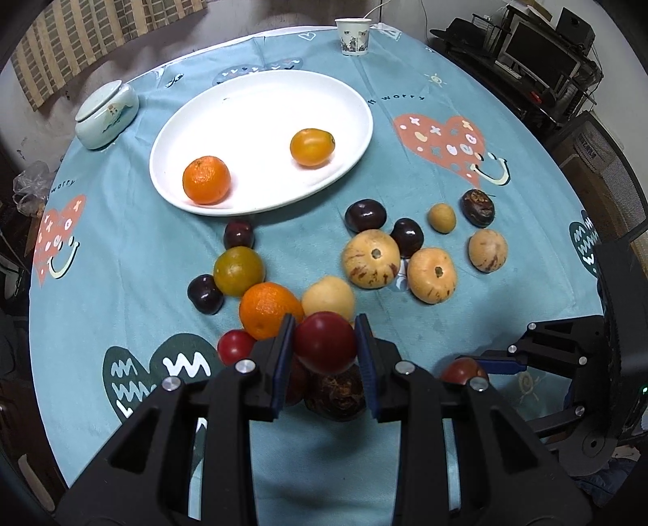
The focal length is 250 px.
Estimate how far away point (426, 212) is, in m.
0.231
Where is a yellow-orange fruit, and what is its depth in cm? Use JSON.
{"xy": [312, 147], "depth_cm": 21.2}
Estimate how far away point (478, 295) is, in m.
0.198
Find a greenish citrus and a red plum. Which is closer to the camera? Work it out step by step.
Greenish citrus: at (239, 271), depth: about 16.7 cm
Red plum: at (325, 342), depth: about 10.5 cm
Depths: 10.5 < 16.7
Closer: red plum
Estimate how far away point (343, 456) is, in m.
0.141
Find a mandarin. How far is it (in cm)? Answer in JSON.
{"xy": [206, 180], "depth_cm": 19.1}
